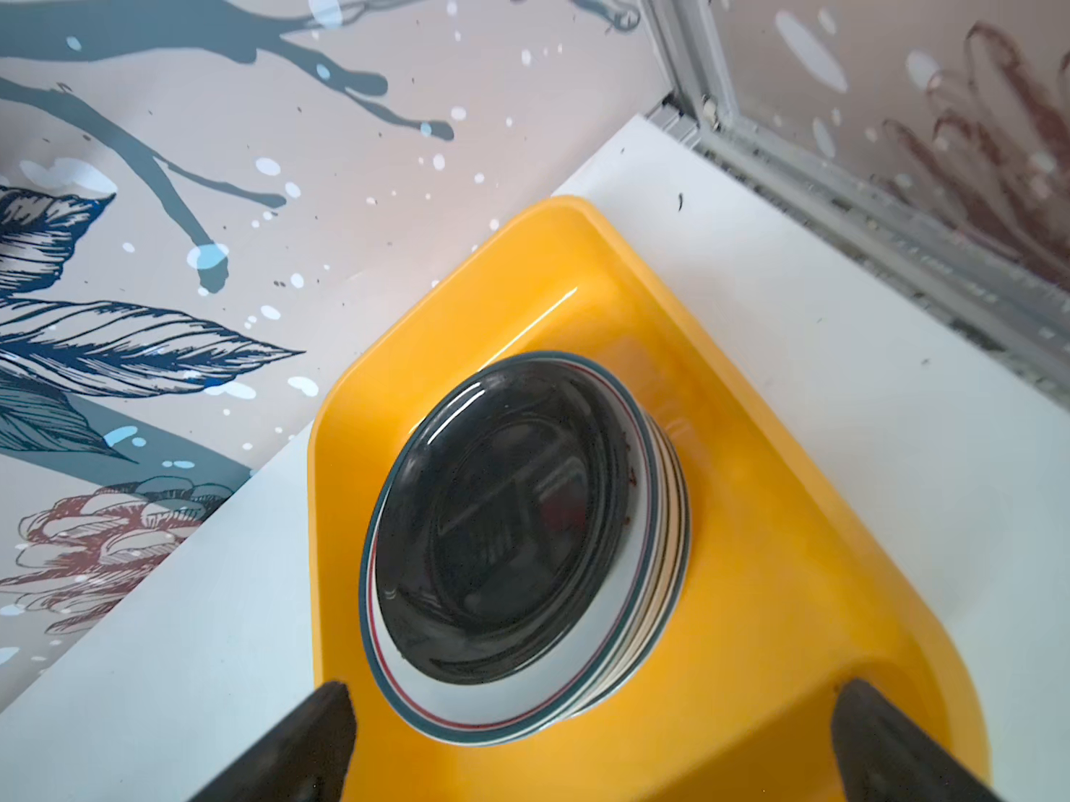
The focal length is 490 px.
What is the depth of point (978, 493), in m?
0.20
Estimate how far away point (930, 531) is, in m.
0.21
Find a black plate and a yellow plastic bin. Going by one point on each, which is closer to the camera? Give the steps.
Black plate: pixel (507, 497), depth ≈ 25.5 cm
Yellow plastic bin: pixel (691, 774), depth ≈ 21.4 cm
Depths: 21.4 < 25.5
Closer: yellow plastic bin
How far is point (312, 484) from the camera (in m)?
0.32
